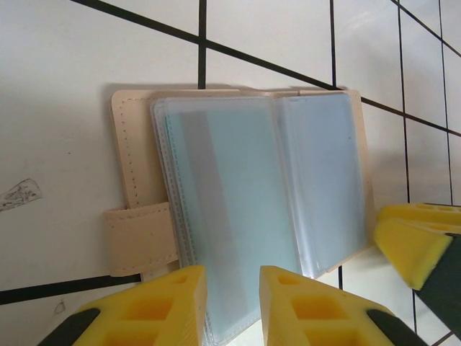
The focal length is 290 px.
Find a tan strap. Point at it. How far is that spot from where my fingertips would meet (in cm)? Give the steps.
Where the fingertips would meet: at (233, 278), depth: about 9.4 cm
Tan strap: at (141, 243), depth: about 10.2 cm
Forward = object depth - fingertip depth = 10.2 - 9.4 = 0.8 cm
Right of the fingertips: about -3.3 cm
Down from the fingertips: about -1.0 cm
Distance = sqrt(forward^2 + right^2 + down^2) = sqrt(0.8^2 + (-3.3)^2 + (-1.0)^2) = 3.5 cm
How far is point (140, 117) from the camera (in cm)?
10.9
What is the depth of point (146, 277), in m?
0.103
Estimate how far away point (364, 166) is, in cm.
19.1
